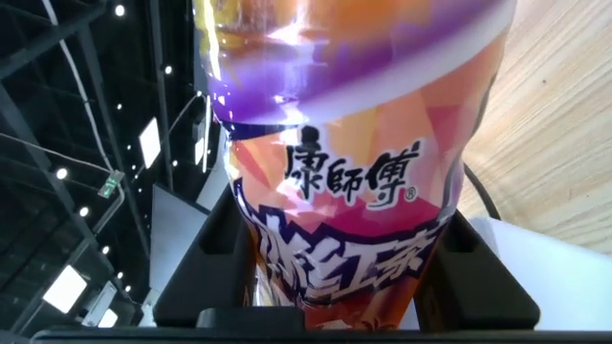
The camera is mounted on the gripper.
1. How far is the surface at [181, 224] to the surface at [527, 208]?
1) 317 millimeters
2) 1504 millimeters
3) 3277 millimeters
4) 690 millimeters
4
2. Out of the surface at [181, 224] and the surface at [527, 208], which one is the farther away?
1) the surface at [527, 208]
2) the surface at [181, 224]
2
